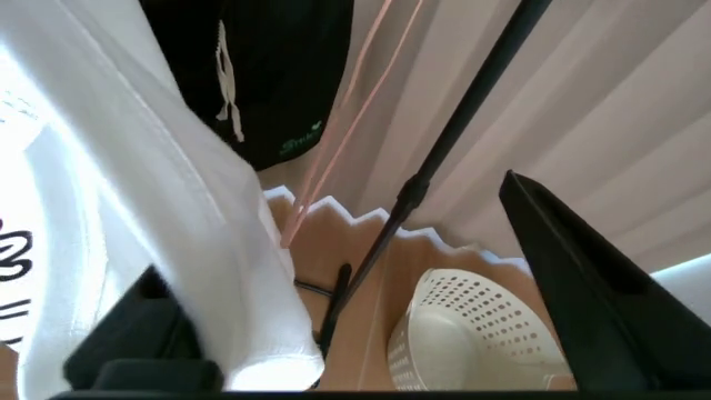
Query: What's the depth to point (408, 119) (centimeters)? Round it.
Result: It's about 90 centimeters away.
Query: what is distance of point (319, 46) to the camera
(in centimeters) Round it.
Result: About 50 centimeters.
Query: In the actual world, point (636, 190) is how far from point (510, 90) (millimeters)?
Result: Around 448 millimeters.
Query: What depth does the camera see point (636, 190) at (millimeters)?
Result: It's 896 millimeters away.
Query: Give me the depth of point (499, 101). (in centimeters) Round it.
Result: The depth is 80 centimeters.
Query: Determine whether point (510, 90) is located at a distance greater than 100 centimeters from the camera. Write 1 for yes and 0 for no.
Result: 0
